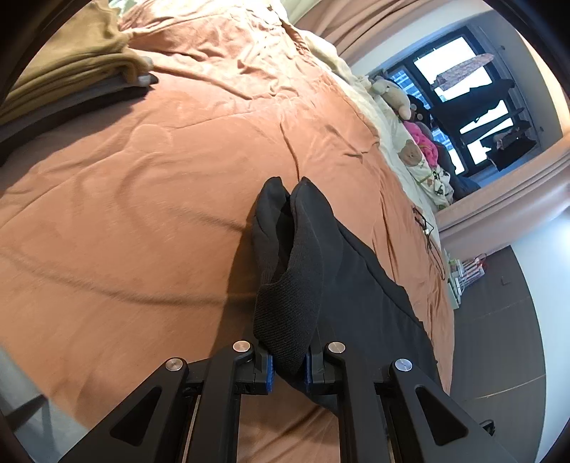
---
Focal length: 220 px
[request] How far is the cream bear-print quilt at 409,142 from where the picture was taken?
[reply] 128.0 cm
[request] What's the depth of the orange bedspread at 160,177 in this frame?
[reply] 18.9 cm
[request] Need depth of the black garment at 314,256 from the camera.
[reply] 11.4 cm
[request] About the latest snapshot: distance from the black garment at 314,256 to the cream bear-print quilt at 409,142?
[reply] 165.0 cm
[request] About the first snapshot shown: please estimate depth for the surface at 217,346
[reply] 16.6 cm
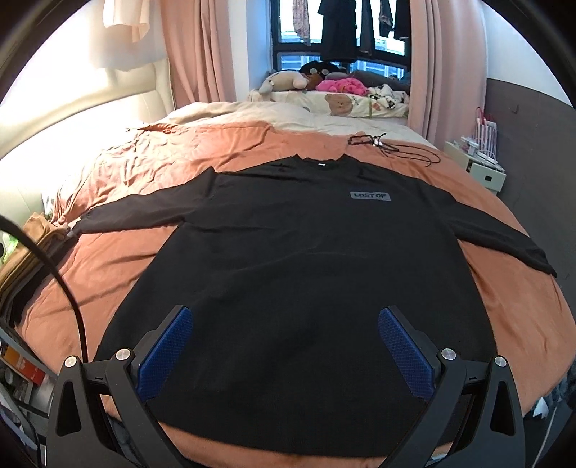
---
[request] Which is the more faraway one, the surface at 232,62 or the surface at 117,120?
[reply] the surface at 232,62
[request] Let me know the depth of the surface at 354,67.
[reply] 156.1 cm
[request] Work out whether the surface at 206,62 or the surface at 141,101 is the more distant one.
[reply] the surface at 206,62
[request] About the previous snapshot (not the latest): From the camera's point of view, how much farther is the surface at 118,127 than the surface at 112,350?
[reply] 6.1 cm
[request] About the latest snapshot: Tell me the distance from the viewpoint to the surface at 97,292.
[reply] 32.1 cm
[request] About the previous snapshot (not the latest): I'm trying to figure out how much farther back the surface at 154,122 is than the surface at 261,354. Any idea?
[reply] 12.8 cm
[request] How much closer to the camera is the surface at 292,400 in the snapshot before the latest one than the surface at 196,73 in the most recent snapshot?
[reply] 108.7 cm
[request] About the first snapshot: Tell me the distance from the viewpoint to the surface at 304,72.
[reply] 61.6 cm
